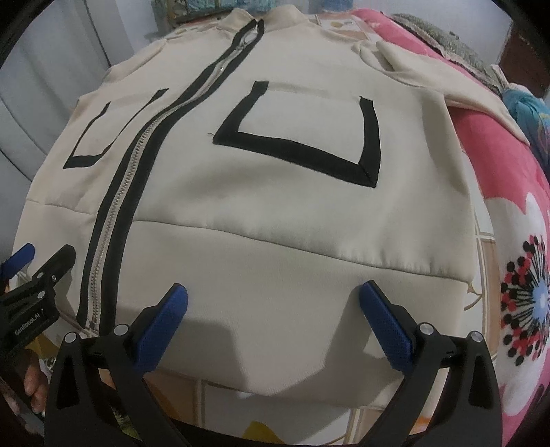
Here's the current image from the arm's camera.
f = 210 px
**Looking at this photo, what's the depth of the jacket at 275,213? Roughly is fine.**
From the viewpoint of this photo, the jacket at 275,213 is 5 inches away.

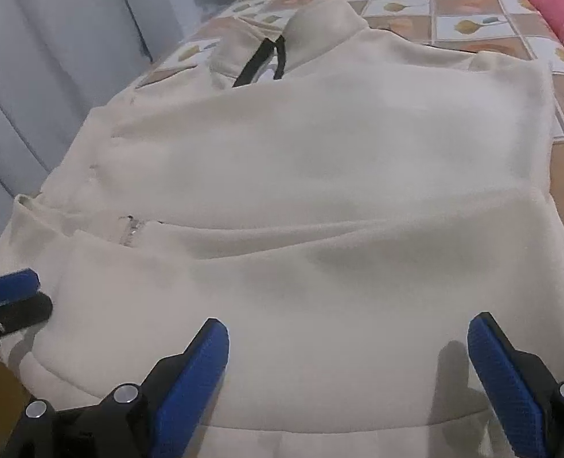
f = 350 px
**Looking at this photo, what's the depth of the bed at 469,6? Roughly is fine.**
From the viewpoint of this photo, the bed at 469,6 is 14 inches away.

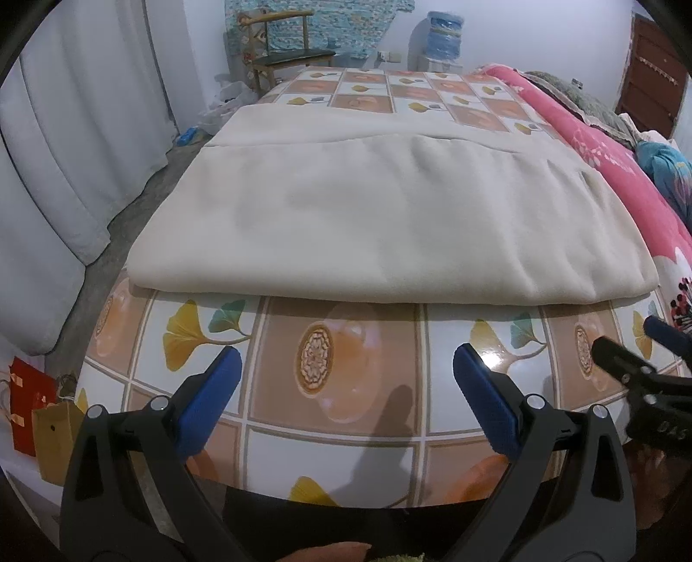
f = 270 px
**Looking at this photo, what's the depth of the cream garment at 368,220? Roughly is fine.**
From the viewpoint of this photo, the cream garment at 368,220 is 6 inches away.

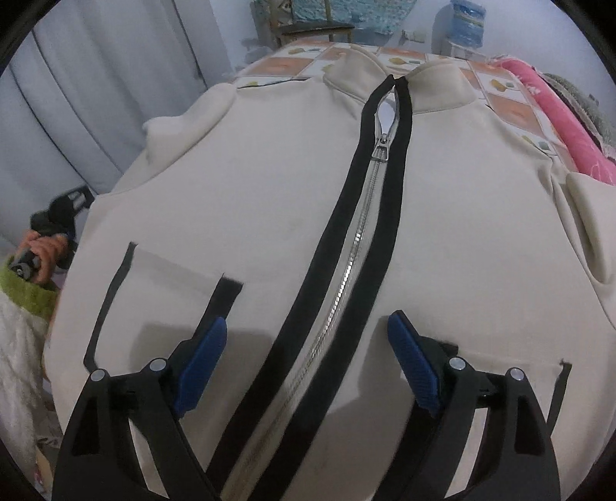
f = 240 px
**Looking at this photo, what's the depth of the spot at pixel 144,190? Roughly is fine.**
From the viewpoint of this photo, the spot at pixel 144,190 is 8 inches away.

